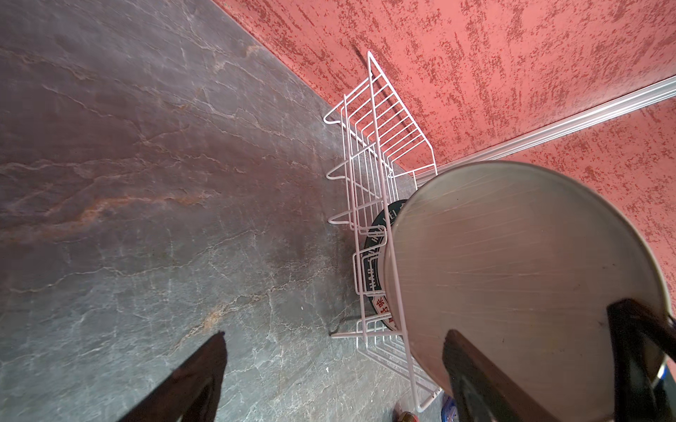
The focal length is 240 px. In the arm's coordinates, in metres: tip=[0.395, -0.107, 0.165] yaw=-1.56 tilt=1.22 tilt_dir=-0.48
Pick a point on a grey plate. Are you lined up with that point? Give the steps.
Grey plate: pixel (519, 254)
Spot straight below the gripper: (173, 347)
Error right in the image ≈ 0.168 m
Error up in the image ≈ 0.065 m
Image right, in the arm's axes = (cos(yaw), sin(yaw)) = (cos(-1.56), sin(-1.56)) = (0.011, -1.000)
Image up, in the arm's axes = (-sin(yaw), cos(yaw)) = (1.000, 0.011)
Move = error right × image right + error up × image up = 0.168 × (0.011, -1.000) + 0.065 × (1.000, 0.011) = (0.067, -0.167) m
Goal = tip + move = (0.395, -0.107) + (0.067, -0.167) = (0.462, -0.274) m
Distance to move = √(0.067² + (-0.167)²) = 0.180 m
Lined up (within 0.02 m)? 0.180 ≥ 0.02, so no
